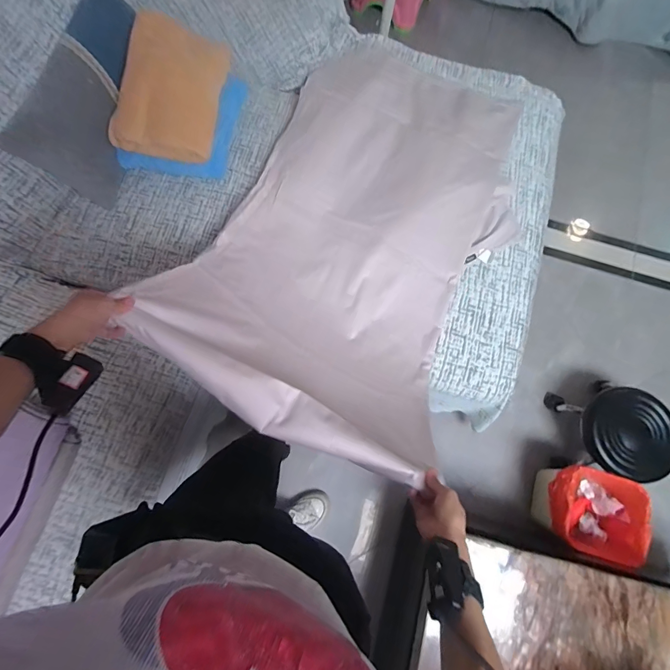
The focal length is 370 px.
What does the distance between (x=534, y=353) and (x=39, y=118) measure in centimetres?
169.4

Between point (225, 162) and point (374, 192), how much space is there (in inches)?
17.95

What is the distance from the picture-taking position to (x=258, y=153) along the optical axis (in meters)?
1.13

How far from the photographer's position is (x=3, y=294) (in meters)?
1.01

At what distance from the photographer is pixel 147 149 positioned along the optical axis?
0.98 m

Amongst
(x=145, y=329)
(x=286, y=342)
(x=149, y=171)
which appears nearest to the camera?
(x=145, y=329)

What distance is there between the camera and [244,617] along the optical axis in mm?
219

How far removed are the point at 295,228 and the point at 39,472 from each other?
80.7cm

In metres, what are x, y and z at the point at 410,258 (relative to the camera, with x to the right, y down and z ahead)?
(0.202, -0.206, 0.998)

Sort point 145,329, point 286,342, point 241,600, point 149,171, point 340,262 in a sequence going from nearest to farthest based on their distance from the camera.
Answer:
point 241,600, point 145,329, point 286,342, point 340,262, point 149,171

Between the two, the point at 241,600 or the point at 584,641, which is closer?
the point at 241,600

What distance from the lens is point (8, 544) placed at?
2.519ft

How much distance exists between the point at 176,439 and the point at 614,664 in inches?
45.50

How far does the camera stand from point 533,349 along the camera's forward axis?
141.5 cm

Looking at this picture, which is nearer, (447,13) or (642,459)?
(642,459)

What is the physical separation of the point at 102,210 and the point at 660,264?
2.17 m

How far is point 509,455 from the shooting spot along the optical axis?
1.32 meters

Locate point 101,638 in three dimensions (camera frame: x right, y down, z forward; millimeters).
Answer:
(-115, 150, 184)

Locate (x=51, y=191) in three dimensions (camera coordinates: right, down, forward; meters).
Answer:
(-0.775, -0.390, 1.019)

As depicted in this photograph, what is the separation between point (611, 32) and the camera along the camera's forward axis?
6.219ft

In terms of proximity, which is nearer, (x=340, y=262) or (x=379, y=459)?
(x=379, y=459)

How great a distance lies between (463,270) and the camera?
1.01 meters

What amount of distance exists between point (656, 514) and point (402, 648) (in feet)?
3.57
